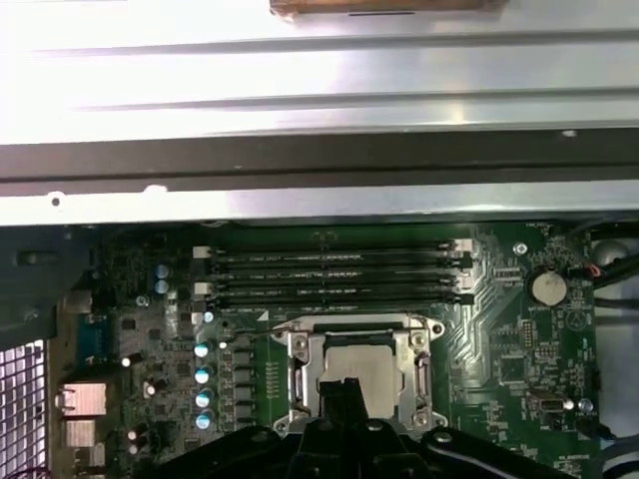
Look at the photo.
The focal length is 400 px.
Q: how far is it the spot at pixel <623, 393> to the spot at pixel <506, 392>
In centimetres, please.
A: 8.3
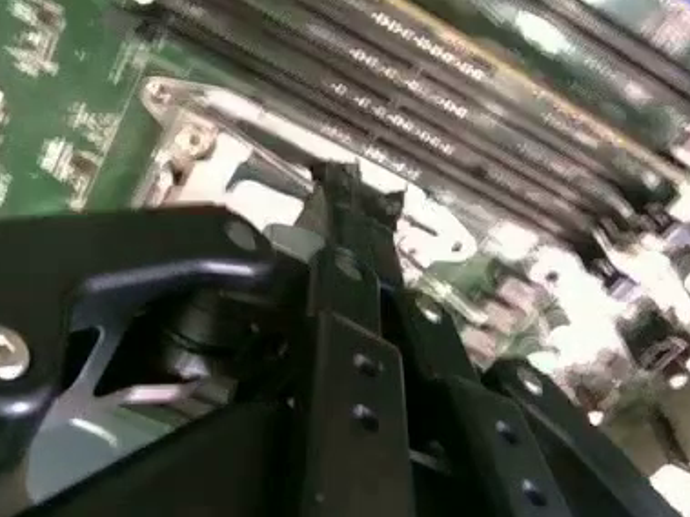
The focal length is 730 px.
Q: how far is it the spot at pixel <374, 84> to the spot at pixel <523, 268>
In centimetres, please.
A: 7.5
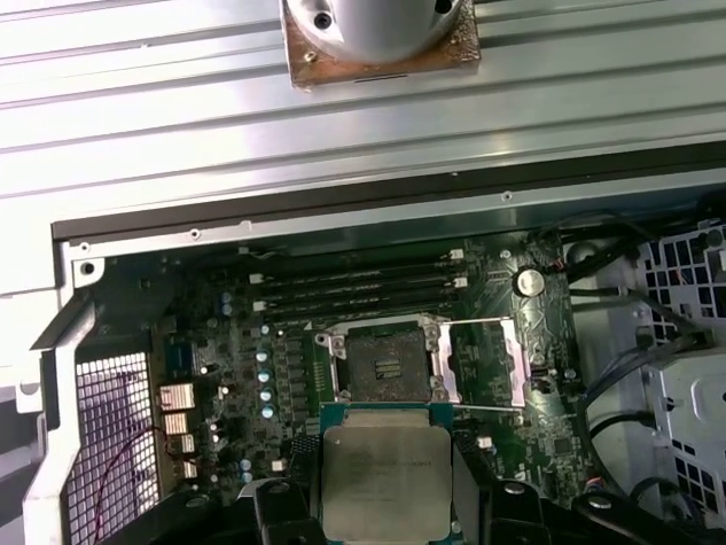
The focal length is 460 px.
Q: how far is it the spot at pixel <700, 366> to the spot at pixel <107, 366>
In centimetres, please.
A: 34.1
